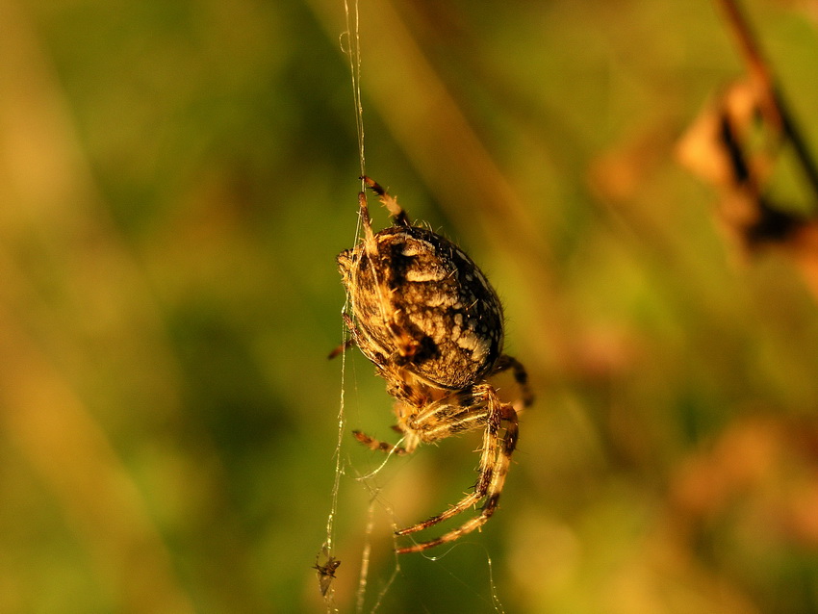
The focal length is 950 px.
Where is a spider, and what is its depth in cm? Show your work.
Position in the image: (432, 350)
Opposite edges: (371, 180), (487, 518)
Apparent size = √((487 - 371)² + (518 - 180)²) = 357 px
True size ≈ 2.4 cm
Depth = focal length × true size / apparent size = 950 × 2.4 / 357 = 6.4 cm
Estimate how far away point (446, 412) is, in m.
0.069
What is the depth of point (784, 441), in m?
0.092
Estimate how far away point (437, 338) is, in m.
0.063
